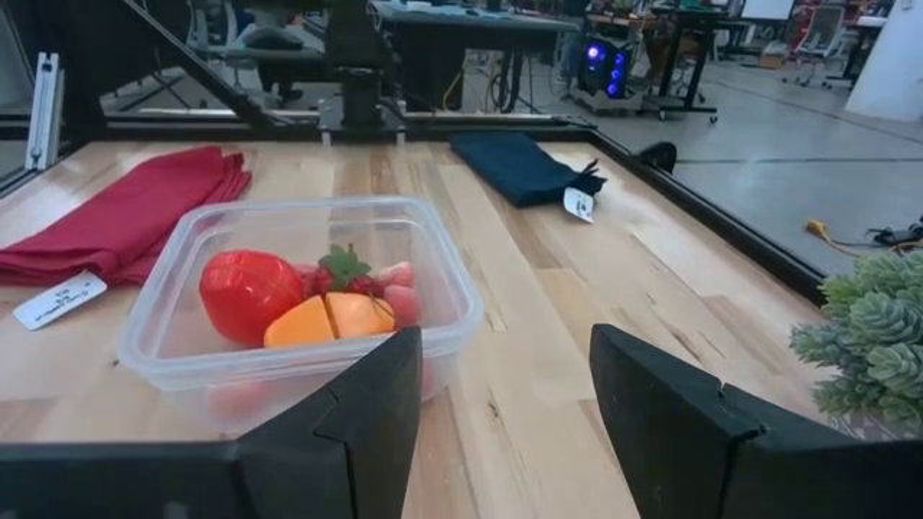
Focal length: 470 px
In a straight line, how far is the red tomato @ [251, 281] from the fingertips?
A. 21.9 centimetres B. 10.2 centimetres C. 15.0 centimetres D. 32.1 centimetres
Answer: A
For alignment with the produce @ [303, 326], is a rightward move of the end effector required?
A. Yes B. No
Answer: B
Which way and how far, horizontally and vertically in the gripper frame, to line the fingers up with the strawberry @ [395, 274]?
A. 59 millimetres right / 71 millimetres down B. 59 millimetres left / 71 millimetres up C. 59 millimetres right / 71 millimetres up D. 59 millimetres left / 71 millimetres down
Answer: D
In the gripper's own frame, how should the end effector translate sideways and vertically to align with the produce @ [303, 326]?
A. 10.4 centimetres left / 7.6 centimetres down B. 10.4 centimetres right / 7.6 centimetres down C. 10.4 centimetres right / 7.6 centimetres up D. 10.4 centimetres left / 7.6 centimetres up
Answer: A
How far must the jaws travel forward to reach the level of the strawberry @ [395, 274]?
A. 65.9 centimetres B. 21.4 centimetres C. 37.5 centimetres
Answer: B
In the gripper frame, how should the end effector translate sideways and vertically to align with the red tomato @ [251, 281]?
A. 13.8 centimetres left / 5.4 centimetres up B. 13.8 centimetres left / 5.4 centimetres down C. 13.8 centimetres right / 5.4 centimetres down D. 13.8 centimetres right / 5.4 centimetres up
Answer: B
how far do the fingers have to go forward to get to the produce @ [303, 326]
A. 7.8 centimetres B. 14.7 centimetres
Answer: B
